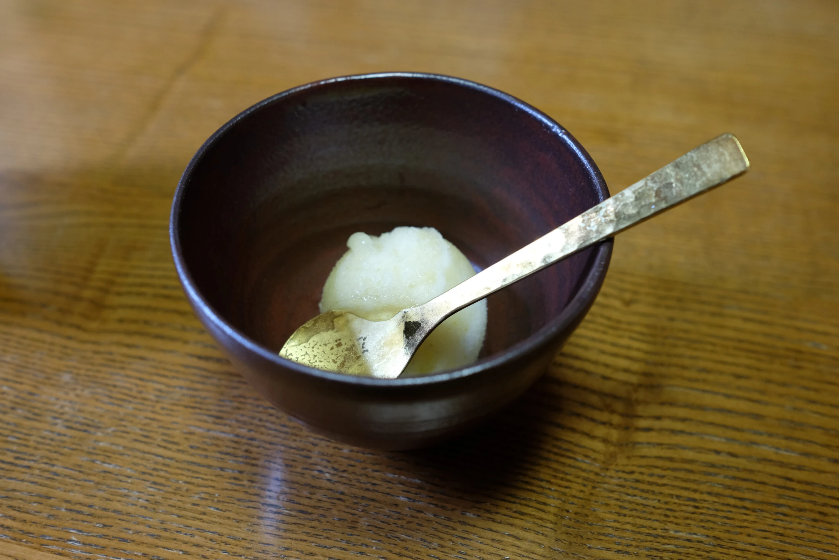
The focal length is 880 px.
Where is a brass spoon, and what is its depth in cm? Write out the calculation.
Pixel: (551, 248)
Edges: (289, 358), (742, 154)
Apparent span = √((742 - 289)² + (358 - 154)²) = 497 px
Real span ≈ 12.5 cm
Depth = focal length × real span / apparent span = 880 × 12.5 / 497 = 22.1 cm
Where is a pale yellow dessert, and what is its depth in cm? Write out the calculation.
Pixel: (408, 285)
Edges: (347, 245), (482, 344)
Apparent span = √((482 - 347)² + (344 - 245)²) = 167 px
Real span ≈ 4.8 cm
Depth = focal length × real span / apparent span = 880 × 4.8 / 167 = 25.3 cm
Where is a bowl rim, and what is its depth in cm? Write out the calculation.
Pixel: (440, 377)
Edges: (172, 239), (608, 253)
Apparent span = √((608 - 172)² + (253 - 239)²) = 436 px
Real span ≈ 9.9 cm
Depth = focal length × real span / apparent span = 880 × 9.9 / 436 = 20.0 cm
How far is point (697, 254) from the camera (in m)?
0.287
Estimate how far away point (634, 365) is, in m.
0.258
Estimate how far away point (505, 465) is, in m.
0.233
